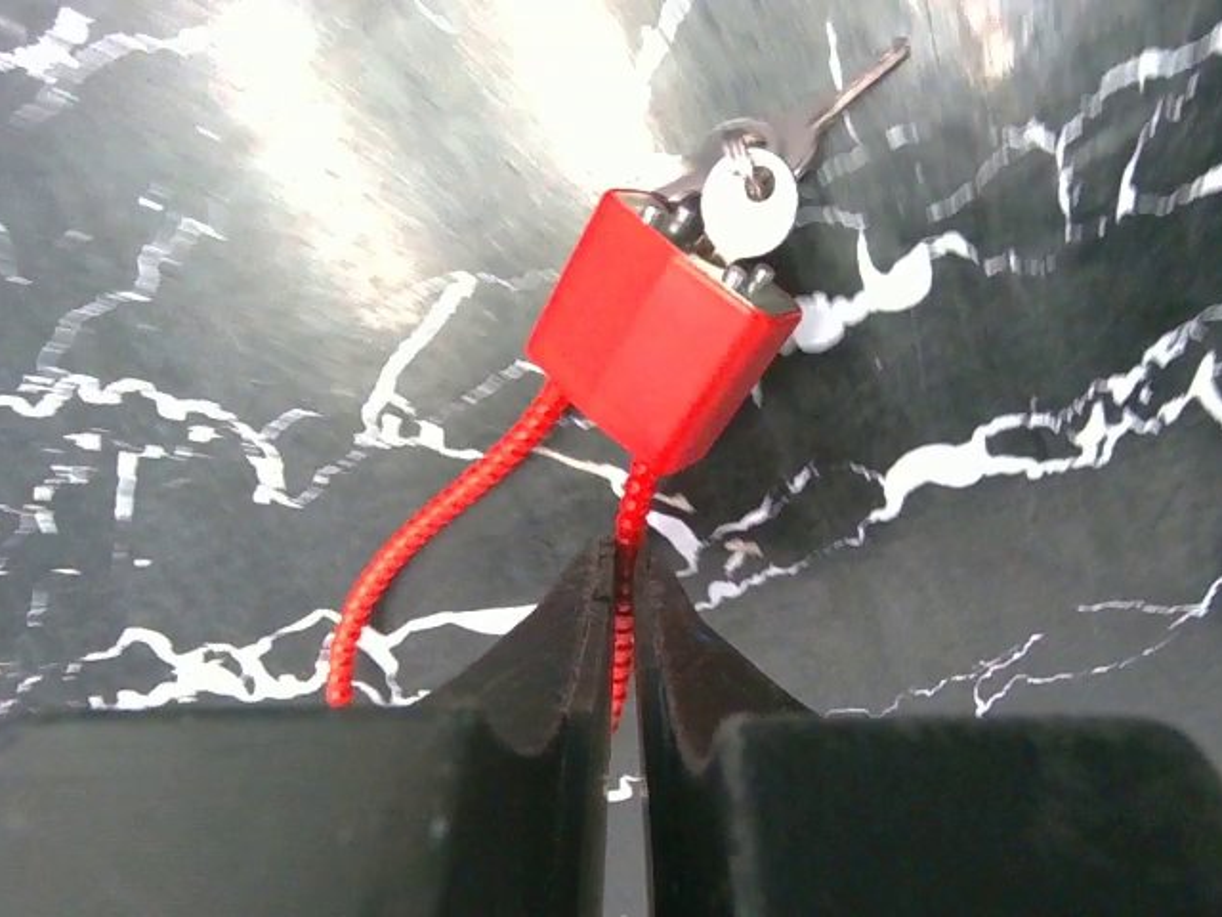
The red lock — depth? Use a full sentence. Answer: The z-distance from the camera to the red lock is 0.12 m.
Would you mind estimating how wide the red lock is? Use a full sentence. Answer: The width of the red lock is 0.03 m.
